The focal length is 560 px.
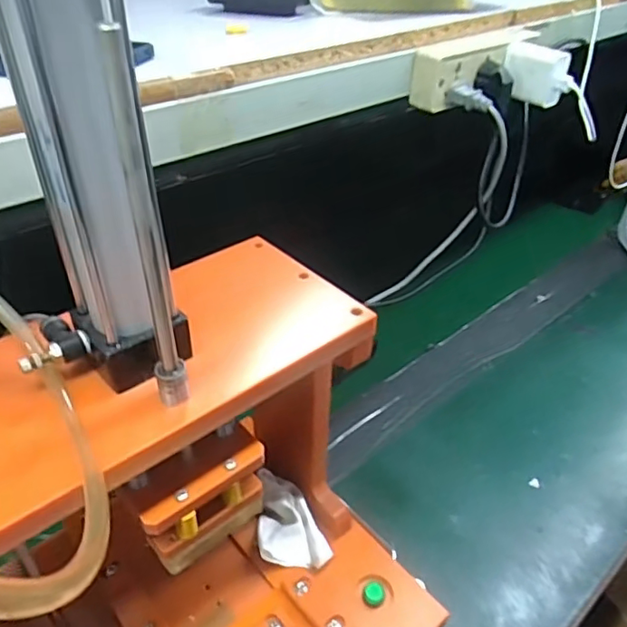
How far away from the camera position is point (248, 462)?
0.308m

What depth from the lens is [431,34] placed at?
0.542 m

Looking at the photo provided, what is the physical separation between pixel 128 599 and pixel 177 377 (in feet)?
0.737

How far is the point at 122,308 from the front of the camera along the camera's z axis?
269 millimetres

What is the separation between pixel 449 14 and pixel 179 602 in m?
0.612

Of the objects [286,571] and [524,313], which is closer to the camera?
[286,571]

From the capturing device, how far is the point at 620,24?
0.846 meters

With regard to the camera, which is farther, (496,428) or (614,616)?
(614,616)

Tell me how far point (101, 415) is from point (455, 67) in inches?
17.87

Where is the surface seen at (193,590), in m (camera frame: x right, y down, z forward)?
(-0.087, 0.201, 0.406)

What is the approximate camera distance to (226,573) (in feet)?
1.367

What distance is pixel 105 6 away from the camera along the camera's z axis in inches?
7.90

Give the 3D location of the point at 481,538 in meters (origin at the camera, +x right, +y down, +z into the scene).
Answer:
(0.184, 0.246, 0.611)

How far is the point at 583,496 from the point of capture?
0.661 m

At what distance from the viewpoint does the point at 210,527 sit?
1.030 ft

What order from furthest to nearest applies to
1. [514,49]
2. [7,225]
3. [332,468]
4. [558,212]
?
[558,212]
[332,468]
[514,49]
[7,225]

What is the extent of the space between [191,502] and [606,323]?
84.7cm

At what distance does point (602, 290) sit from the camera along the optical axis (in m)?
1.006

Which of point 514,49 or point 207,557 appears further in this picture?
point 514,49

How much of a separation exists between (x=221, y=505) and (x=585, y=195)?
127.0 cm

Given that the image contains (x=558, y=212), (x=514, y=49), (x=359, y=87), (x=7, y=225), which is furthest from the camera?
(x=558, y=212)

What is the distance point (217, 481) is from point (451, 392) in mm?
529

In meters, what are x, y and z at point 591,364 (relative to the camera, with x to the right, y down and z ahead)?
(0.415, 0.076, 0.835)
